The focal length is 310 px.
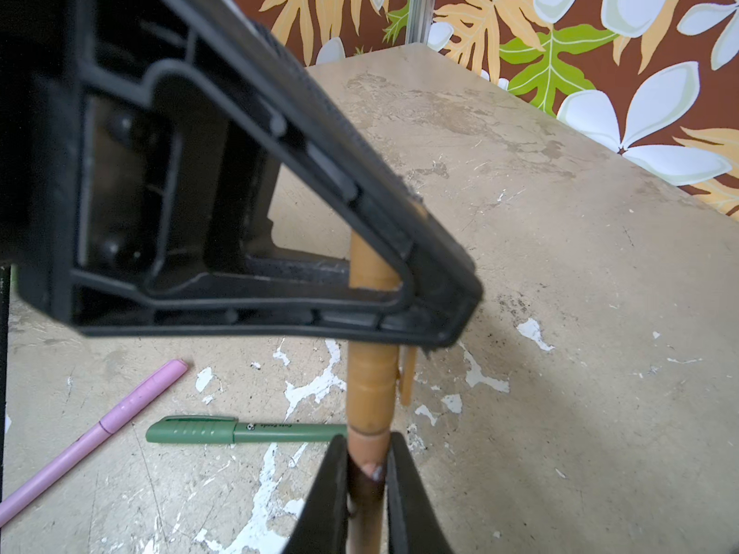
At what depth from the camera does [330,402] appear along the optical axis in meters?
0.233

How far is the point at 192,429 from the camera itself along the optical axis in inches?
8.15

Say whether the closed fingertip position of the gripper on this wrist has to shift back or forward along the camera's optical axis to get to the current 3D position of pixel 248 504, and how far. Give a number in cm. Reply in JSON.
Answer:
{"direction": "forward", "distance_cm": 10.1}

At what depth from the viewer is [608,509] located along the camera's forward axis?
0.204 meters

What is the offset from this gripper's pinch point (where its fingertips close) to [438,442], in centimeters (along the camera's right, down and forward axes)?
(5.1, 5.9, 12.6)

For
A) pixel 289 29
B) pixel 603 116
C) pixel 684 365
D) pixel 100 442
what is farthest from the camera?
pixel 289 29

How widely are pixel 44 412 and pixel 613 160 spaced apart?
0.657m

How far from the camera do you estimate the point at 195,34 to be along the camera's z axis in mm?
44

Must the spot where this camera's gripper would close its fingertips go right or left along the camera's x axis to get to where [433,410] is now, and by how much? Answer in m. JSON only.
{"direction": "right", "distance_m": 0.050}

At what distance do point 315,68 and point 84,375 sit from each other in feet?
1.828

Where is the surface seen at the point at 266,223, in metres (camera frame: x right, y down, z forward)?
(-0.032, -0.015, 0.095)

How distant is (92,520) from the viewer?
186mm

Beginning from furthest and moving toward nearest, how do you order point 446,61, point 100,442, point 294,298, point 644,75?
point 446,61 > point 644,75 > point 100,442 > point 294,298

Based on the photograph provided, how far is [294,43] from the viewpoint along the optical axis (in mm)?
576

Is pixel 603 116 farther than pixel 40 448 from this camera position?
Yes

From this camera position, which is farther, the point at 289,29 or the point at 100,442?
the point at 289,29

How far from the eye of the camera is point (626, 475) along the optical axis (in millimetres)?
216

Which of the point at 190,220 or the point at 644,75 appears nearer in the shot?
the point at 190,220

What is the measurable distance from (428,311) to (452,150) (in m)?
0.417

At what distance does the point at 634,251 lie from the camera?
0.338 m

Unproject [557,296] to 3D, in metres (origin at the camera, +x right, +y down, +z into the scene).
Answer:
(0.177, 0.017, 0.299)

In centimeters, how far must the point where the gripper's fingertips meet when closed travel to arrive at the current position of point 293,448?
14.4

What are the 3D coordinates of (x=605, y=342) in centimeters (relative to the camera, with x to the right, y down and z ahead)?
(20.3, 5.3, 27.3)

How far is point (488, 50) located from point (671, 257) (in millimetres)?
466

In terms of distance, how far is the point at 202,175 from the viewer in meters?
0.062

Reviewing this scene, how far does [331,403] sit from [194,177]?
0.203 m

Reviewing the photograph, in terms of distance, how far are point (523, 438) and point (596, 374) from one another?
8.5 centimetres
